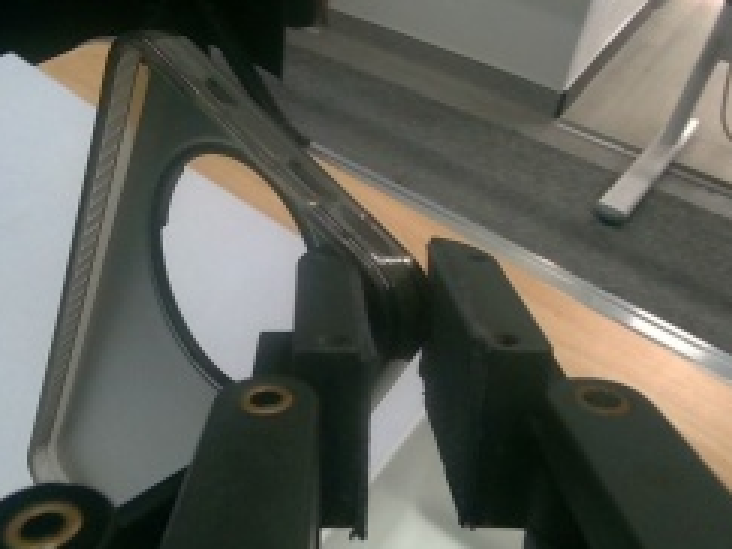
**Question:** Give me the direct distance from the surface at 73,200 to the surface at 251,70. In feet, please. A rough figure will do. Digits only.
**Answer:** 4

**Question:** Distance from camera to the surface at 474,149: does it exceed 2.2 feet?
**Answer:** yes

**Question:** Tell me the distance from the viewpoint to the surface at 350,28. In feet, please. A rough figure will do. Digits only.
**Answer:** 6

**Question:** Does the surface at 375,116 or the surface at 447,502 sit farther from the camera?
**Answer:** surface at 375,116

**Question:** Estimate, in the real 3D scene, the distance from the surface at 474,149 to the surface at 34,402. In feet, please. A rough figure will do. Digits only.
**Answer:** 5

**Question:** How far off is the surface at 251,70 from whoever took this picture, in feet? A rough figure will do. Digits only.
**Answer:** 5

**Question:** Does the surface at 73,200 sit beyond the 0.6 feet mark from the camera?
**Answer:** yes

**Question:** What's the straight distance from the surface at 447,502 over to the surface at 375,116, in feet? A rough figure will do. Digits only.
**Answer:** 5

